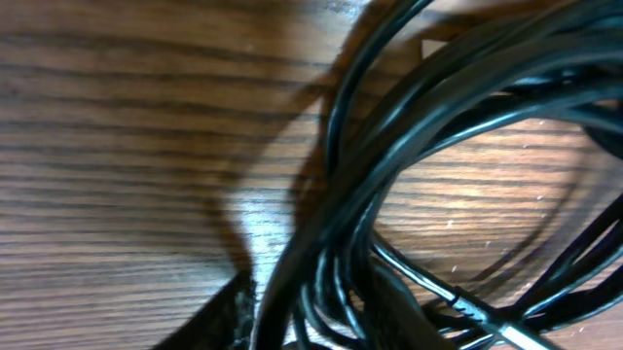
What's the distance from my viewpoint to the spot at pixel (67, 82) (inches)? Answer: The depth is 2.5 inches.
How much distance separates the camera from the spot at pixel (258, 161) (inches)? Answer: I'd estimate 3.1 inches.
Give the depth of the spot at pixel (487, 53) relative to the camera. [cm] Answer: Close to 6.3 centimeters.
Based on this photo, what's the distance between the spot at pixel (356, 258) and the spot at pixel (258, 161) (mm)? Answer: approx 36 millimeters
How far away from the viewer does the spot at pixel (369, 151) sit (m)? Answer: Approximately 0.067 meters.
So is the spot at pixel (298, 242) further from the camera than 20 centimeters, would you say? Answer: No
